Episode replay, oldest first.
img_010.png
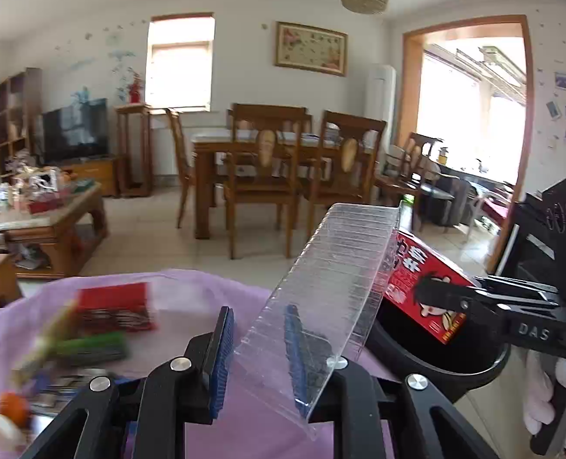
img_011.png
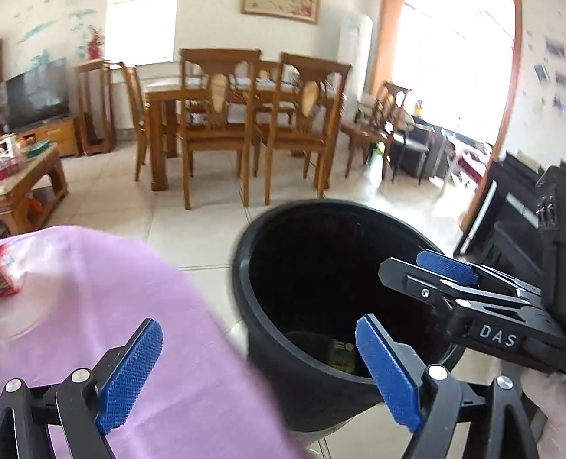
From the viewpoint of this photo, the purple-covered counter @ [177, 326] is 0.2 m away.
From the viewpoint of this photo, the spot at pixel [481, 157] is 2.4 m away.
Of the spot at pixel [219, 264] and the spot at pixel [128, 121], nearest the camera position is the spot at pixel [219, 264].
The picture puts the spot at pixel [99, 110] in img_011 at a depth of 2.4 m.
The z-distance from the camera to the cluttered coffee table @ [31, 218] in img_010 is 1.1 m.
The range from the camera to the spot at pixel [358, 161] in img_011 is 3.0 m.
